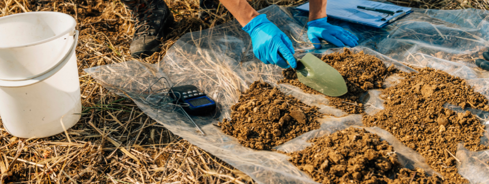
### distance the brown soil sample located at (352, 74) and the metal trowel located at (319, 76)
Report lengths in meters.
Close to 0.084 meters.

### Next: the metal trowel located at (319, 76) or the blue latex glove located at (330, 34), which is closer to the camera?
The metal trowel is in front.

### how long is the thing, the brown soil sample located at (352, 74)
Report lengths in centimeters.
About 27.9 centimeters.

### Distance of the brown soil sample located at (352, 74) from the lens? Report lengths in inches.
It's about 33.7 inches away.

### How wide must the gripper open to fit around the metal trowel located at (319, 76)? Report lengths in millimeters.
About 68 millimeters across.

